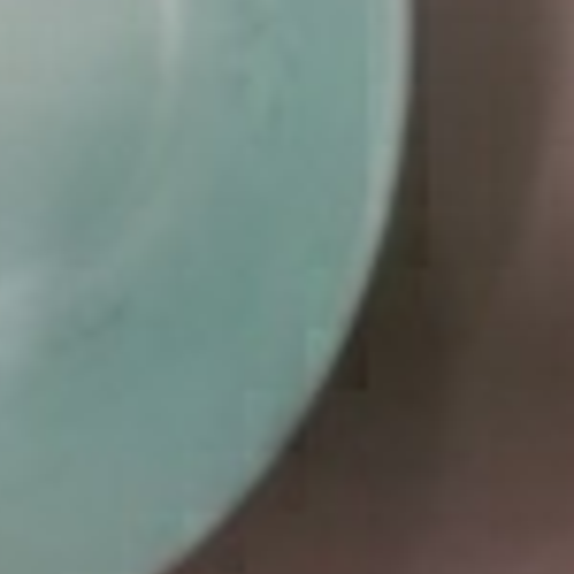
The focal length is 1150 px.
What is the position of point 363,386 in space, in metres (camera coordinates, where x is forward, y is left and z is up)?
(0.147, -0.010, -0.013)

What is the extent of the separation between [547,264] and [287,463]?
42 mm

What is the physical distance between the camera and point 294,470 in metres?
0.151

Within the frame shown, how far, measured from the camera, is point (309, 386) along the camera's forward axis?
0.103 m

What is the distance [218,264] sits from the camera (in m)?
0.132

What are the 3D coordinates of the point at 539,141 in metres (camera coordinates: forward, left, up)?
(0.142, -0.031, 0.018)

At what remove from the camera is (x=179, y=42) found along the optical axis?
0.143 meters

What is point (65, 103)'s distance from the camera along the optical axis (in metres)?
0.146

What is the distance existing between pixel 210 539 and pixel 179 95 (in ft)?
0.191

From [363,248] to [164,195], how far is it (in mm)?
47

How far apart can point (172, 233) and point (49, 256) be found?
1.7cm

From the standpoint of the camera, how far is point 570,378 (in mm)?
144

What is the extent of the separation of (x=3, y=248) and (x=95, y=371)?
0.020 meters

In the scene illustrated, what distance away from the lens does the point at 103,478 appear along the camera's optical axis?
0.125 meters

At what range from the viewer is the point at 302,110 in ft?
0.401

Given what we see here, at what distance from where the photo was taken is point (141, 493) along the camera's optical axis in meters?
0.118

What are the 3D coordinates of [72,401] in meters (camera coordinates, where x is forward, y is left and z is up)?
(0.140, 0.025, -0.014)
